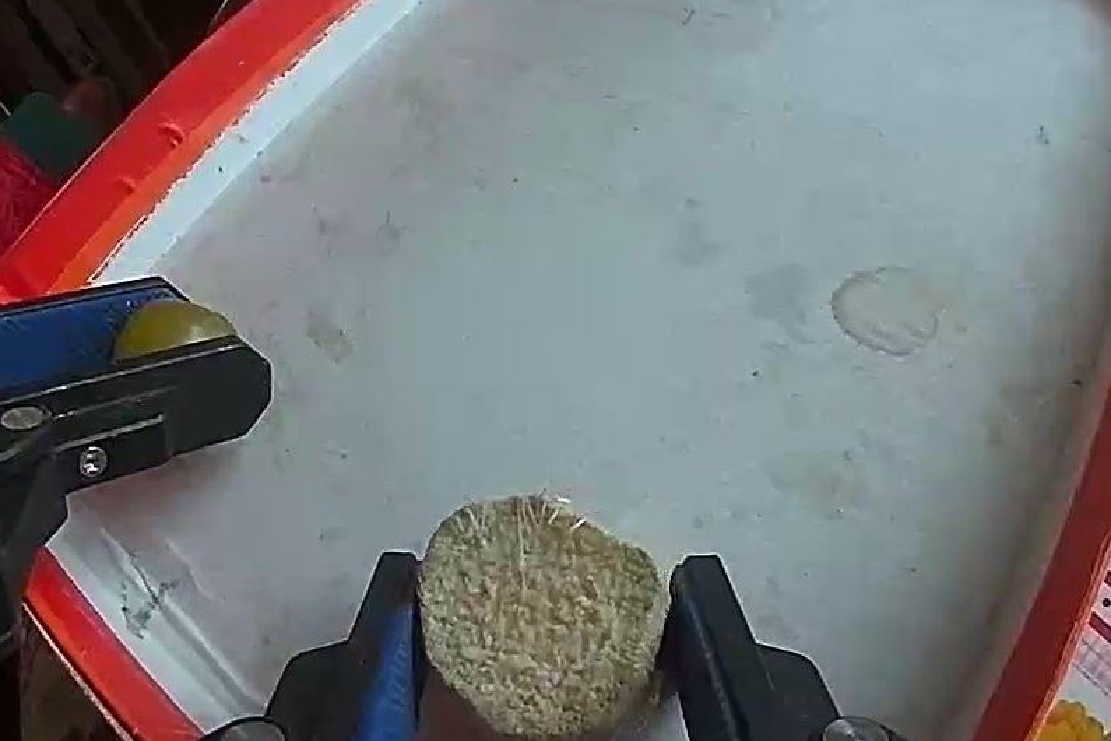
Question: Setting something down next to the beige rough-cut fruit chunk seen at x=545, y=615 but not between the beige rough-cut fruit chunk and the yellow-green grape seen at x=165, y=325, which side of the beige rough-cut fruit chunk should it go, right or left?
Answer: Right.

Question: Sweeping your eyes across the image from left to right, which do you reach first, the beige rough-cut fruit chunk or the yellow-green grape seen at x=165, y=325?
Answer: The yellow-green grape.

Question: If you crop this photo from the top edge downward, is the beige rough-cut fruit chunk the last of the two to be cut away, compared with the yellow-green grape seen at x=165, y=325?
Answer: Yes.

